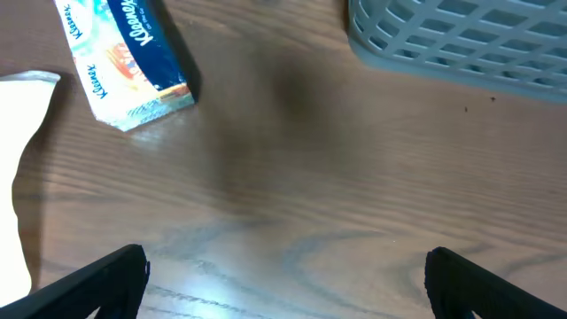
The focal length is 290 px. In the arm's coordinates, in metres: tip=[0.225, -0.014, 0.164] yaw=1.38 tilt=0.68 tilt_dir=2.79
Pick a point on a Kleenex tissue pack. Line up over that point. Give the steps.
Kleenex tissue pack: pixel (128, 58)
Spot straight below the gripper: (258, 236)
Error right in the picture ≈ -0.109 m
Error up in the picture ≈ 0.139 m
Picture right, in the arm's axes = (cos(yaw), sin(yaw)) = (cos(1.38), sin(1.38)) = (0.190, 0.982)
Picture up, in the arm's axes = (-sin(yaw), cos(yaw)) = (-0.982, 0.190)
Move = error right * picture right + error up * picture up = -0.109 * (0.190, 0.982) + 0.139 * (-0.982, 0.190) = (-0.157, -0.081) m
Goal = tip + move = (0.225, -0.014) + (-0.157, -0.081) = (0.068, -0.095) m
Length of the move = sqrt((-0.157)^2 + (-0.081)^2) = 0.177 m
Already lined up (within 0.02 m)? 0.177 >= 0.02, so no
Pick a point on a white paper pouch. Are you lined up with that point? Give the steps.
White paper pouch: pixel (7, 213)
Spot straight below the gripper: (258, 236)
Error right in the picture ≈ -0.196 m
Error up in the picture ≈ 0.017 m
Picture right, in the arm's axes = (cos(yaw), sin(yaw)) = (cos(1.38), sin(1.38)) = (0.190, 0.982)
Picture up, in the arm's axes = (-sin(yaw), cos(yaw)) = (-0.982, 0.190)
Move = error right * picture right + error up * picture up = -0.196 * (0.190, 0.982) + 0.017 * (-0.982, 0.190) = (-0.054, -0.189) m
Goal = tip + move = (0.225, -0.014) + (-0.054, -0.189) = (0.171, -0.203) m
Length of the move = sqrt((-0.054)^2 + (-0.189)^2) = 0.197 m
Lined up (within 0.02 m)? 0.197 >= 0.02, so no
